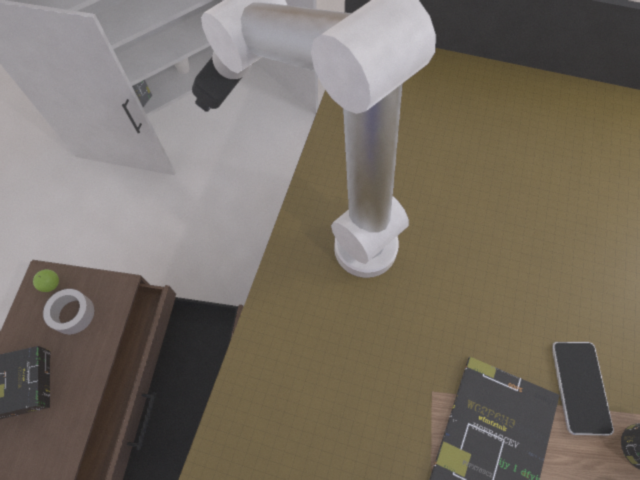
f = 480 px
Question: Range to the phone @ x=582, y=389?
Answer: About 32.8 inches.

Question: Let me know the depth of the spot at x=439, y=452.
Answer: About 31.2 inches.

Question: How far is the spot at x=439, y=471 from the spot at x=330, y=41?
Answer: About 26.3 inches.

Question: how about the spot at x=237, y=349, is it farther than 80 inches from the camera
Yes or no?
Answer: No.

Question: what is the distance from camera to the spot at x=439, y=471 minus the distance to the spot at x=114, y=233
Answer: About -43.5 inches.

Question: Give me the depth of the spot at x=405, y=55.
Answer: About 19.9 inches.

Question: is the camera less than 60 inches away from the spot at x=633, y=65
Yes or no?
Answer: Yes.

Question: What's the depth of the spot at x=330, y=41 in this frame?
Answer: About 19.5 inches.

